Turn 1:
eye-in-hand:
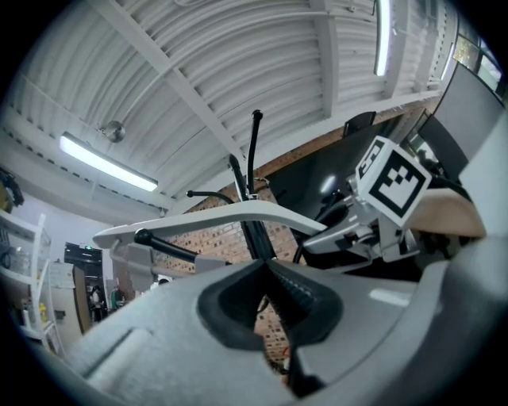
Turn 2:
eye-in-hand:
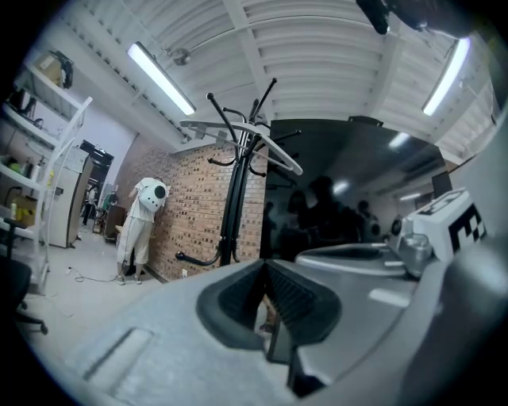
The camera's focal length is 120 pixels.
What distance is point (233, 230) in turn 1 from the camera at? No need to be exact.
4 ft

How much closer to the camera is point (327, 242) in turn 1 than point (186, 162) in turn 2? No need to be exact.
6 ft

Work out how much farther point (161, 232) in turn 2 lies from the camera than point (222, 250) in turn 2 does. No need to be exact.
4 ft

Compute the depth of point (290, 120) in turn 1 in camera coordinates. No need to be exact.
5 ft

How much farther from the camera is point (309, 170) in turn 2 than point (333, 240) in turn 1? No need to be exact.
1 ft

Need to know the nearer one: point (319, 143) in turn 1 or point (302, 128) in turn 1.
Point (319, 143) in turn 1

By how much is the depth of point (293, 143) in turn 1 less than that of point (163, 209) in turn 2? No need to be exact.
1 ft

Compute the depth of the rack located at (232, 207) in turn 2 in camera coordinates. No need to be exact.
1 ft

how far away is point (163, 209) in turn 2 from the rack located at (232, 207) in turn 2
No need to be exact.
7 ft

